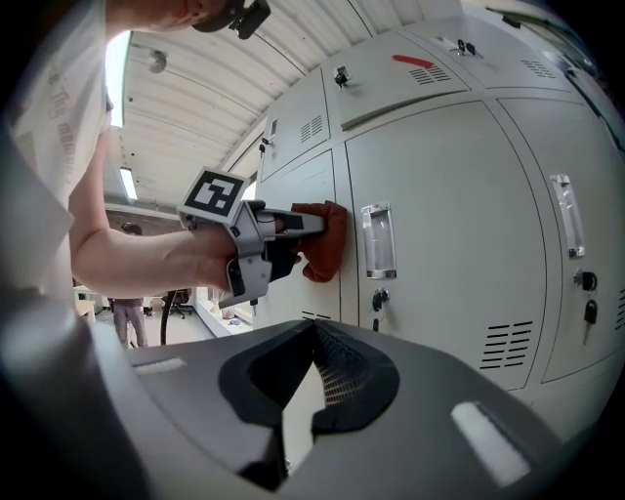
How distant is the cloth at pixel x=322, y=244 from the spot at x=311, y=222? They're about 3.6 cm apart.
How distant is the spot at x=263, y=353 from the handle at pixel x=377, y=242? They're about 19.5 cm apart.
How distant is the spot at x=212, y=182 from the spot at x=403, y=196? They're about 24.3 cm apart.
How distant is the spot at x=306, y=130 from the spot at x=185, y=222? They're about 35.9 cm apart.
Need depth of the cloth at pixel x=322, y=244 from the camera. It's 20.9 cm away.
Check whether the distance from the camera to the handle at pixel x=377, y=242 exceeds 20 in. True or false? false
